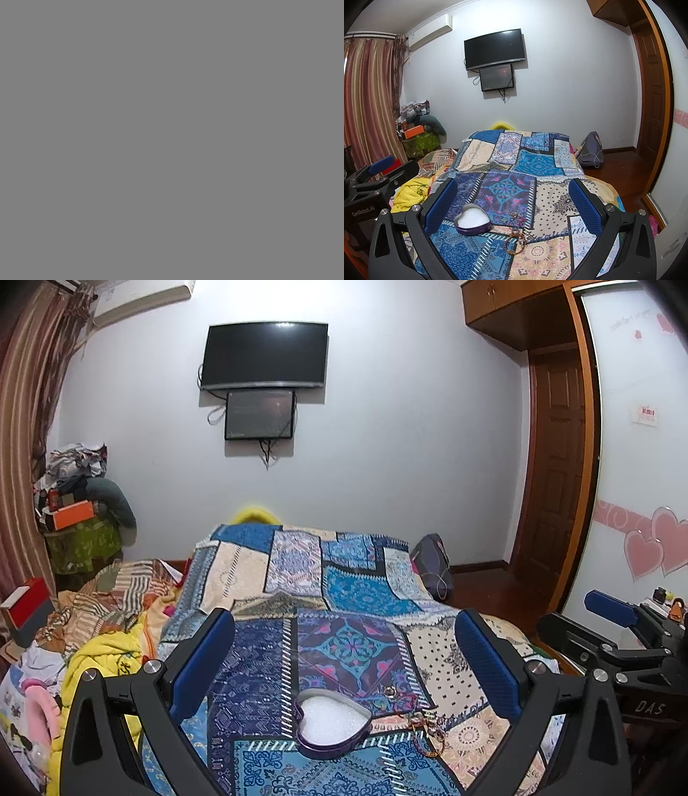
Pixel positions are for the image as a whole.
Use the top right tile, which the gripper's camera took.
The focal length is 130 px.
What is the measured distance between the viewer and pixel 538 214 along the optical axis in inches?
13.65

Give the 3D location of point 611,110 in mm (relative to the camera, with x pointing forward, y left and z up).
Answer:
(1383, -1347, 427)

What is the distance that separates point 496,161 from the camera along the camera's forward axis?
2.401 feet

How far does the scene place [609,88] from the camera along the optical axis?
1285mm

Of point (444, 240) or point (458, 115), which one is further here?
point (458, 115)

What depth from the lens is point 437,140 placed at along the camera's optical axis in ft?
5.853

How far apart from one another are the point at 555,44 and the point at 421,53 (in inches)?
79.72

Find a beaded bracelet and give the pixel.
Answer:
[514,245]

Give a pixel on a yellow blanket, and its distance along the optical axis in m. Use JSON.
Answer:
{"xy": [411, 192], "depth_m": 0.507}

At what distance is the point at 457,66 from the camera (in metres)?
1.461

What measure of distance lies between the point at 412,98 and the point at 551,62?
219.4cm

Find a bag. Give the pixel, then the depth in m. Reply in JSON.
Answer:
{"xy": [591, 151], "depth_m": 1.337}

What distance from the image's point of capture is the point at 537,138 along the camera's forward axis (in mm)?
911

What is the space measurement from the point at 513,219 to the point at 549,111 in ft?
4.633

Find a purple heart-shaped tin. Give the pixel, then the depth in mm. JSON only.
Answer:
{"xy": [472, 222], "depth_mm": 291}

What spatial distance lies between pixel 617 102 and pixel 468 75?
202.5 cm

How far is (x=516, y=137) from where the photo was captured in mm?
941

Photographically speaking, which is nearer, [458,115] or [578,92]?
[578,92]

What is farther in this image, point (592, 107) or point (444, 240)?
point (592, 107)

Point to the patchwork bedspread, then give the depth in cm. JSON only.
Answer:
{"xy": [533, 159], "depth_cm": 78.3}

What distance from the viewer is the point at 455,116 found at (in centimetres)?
171.3

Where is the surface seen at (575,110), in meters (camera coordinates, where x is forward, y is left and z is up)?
(1.474, -0.793, 0.397)
